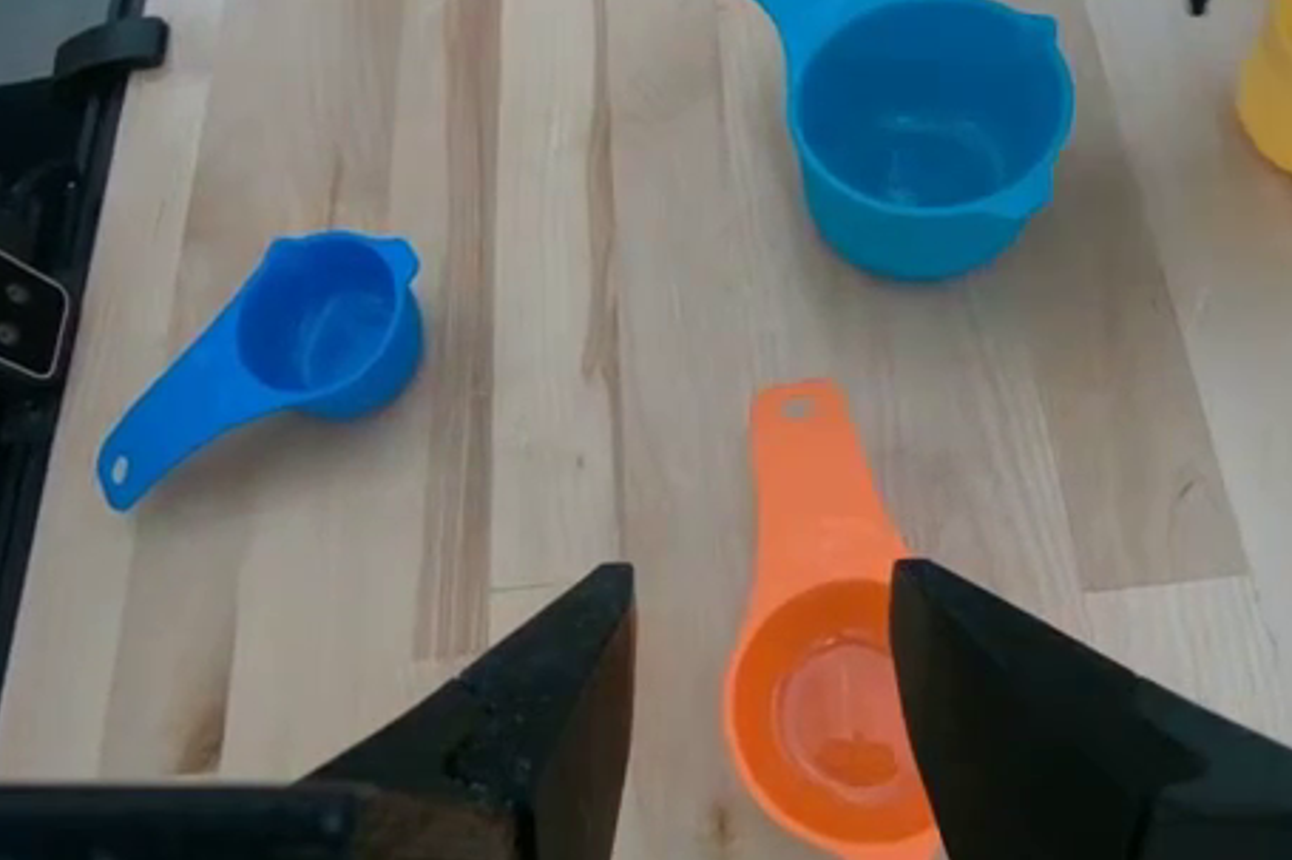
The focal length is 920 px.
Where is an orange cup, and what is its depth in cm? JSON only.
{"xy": [816, 730], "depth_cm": 26.5}
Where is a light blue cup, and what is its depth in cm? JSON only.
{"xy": [929, 78], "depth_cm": 31.1}
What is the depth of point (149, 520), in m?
0.342
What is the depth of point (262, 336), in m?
0.330
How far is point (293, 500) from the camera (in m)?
0.334
